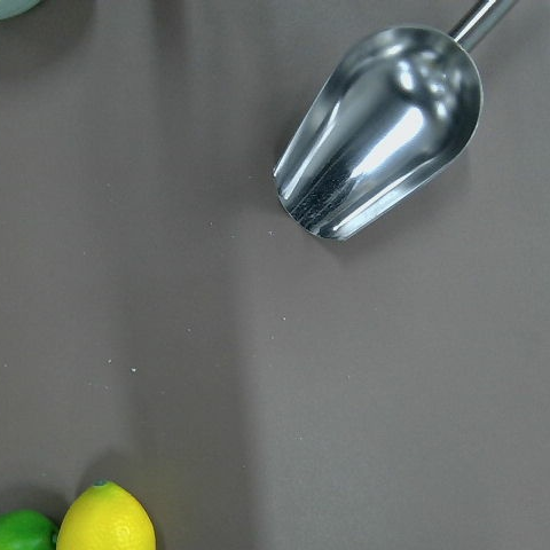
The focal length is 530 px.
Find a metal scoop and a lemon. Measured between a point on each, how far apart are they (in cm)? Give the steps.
Metal scoop: at (393, 115), depth ≈ 34.9 cm
Lemon: at (105, 520), depth ≈ 34.9 cm
Offset in the image plane ≈ 32.8 cm
Depth offset = 34.9 - 34.9 = 0.0 cm
Total distance = √(offset in the image plane² + depth offset²) = √(32.8² + 0.0²) = 32.8 cm
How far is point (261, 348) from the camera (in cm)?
38.4
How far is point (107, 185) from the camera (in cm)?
39.5
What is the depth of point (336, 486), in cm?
37.9
